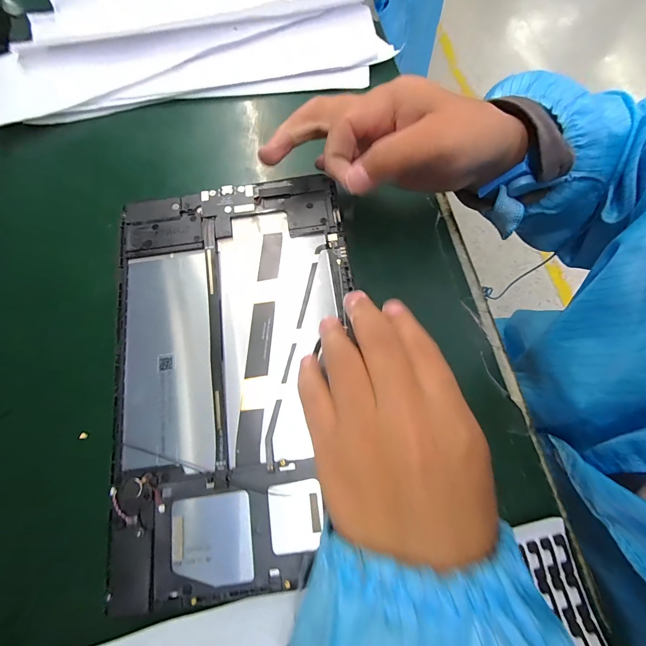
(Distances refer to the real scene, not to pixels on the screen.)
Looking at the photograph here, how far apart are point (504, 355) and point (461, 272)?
0.06 meters

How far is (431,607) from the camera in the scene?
3.75 inches

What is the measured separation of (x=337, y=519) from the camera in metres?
0.12

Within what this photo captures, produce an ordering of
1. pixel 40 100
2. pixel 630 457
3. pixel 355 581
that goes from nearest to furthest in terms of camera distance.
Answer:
pixel 355 581, pixel 630 457, pixel 40 100

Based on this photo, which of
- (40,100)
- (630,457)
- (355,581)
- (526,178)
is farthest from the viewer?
(40,100)

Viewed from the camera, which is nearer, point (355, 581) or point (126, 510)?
point (355, 581)

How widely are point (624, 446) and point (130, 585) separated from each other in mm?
261

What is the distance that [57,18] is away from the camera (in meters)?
0.30

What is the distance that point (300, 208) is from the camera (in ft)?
0.70

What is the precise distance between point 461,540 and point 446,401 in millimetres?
45

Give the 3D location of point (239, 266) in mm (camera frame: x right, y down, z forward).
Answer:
(-55, -37, 206)

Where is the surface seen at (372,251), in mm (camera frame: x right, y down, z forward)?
(38, -54, 237)

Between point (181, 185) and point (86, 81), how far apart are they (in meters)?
0.13

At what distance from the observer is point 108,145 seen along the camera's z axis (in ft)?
0.90

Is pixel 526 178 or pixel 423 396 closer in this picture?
pixel 423 396

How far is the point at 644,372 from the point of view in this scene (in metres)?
0.16

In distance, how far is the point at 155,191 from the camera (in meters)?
0.26

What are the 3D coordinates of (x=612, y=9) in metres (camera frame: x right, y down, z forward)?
(1.328, -1.435, 1.439)

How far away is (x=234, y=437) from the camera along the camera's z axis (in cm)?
17.8

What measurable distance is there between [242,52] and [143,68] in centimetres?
8.8

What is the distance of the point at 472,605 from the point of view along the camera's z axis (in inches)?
3.77

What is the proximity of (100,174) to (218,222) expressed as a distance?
0.477 ft

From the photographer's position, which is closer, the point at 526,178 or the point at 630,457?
the point at 630,457
